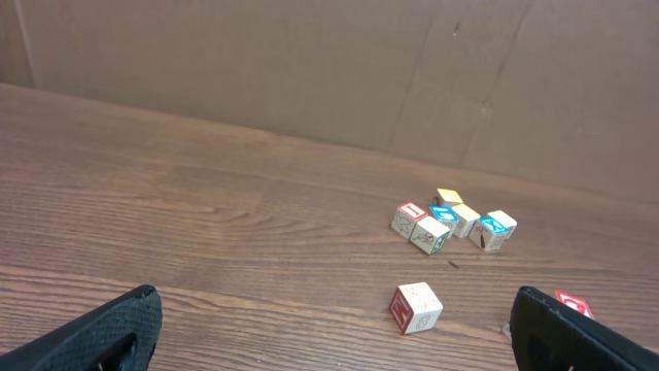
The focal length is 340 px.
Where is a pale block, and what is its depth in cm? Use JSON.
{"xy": [467, 215], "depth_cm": 42.9}
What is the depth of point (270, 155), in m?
0.524
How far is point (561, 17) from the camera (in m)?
0.521
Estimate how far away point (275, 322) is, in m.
0.272
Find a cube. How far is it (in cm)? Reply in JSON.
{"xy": [488, 233], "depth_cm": 41.5}
